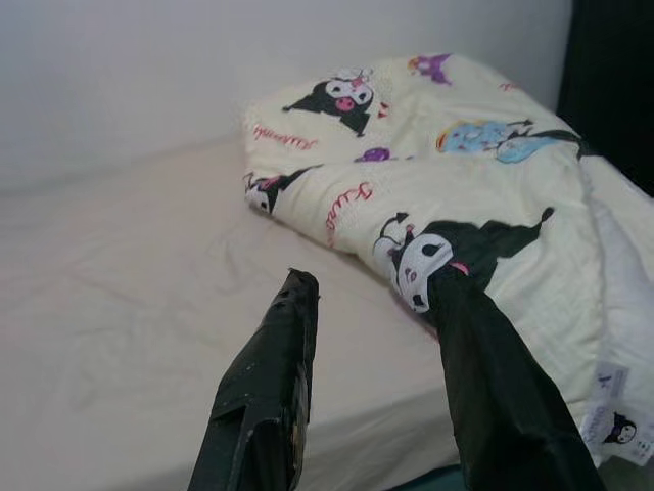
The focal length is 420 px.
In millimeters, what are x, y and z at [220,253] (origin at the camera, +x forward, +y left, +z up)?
(768, 206, -17)

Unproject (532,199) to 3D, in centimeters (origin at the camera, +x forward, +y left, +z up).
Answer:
(52.5, -25.3, 5.5)

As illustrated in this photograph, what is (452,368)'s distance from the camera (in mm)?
85

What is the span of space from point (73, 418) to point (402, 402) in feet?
1.464

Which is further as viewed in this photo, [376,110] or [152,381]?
[376,110]

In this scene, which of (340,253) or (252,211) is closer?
(340,253)

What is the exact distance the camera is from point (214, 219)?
0.849 metres

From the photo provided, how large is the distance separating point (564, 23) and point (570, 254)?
0.947 metres

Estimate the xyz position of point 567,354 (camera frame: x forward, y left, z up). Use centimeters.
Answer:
(42.2, -23.9, -11.2)

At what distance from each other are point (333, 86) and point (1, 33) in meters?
0.723

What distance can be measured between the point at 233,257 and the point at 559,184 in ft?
1.722

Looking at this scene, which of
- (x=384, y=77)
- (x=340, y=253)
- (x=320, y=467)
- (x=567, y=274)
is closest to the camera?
(x=567, y=274)

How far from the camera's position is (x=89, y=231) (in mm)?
905

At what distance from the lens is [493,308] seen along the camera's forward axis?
0.083 m

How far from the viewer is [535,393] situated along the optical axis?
6.5 cm

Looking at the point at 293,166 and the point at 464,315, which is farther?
the point at 293,166

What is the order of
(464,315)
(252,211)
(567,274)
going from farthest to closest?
(252,211) > (567,274) > (464,315)

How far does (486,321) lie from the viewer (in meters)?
0.080

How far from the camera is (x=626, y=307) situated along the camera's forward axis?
432mm

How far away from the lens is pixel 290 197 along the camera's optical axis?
72.1 centimetres

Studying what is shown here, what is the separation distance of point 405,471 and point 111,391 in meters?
0.424

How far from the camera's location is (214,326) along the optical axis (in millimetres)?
636

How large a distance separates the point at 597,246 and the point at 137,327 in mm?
656
